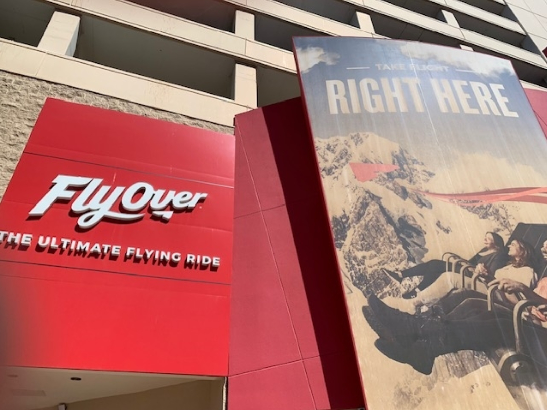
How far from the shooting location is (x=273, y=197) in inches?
330

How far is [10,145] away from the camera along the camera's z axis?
762 cm

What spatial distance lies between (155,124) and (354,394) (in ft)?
21.5

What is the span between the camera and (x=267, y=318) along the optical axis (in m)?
6.87

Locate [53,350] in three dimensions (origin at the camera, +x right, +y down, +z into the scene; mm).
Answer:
(-3082, 2034, 5666)

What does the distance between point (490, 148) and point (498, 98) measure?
86.1 inches

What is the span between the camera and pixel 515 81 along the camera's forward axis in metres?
11.2

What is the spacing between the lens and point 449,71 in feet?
35.0

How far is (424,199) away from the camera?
8032mm

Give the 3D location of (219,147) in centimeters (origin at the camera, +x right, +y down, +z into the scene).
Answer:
(-119, -126, 888)

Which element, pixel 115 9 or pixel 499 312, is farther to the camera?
pixel 115 9

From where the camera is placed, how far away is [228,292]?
7.02 m

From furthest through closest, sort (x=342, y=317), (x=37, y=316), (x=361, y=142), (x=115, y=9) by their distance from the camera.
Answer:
(x=115, y=9) > (x=361, y=142) > (x=342, y=317) > (x=37, y=316)

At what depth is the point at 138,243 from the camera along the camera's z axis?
701 centimetres

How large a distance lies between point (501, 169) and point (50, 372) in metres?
9.21

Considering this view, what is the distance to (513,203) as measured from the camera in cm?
824

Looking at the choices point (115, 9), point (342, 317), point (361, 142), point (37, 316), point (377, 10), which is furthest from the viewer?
point (377, 10)

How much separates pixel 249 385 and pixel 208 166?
4.36 meters

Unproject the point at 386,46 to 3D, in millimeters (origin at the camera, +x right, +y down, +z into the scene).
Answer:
(2984, -4201, 10729)

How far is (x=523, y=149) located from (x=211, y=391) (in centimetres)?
847

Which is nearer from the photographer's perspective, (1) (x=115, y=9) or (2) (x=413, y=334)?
(2) (x=413, y=334)

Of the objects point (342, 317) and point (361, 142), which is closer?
point (342, 317)

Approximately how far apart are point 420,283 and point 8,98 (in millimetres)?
8750
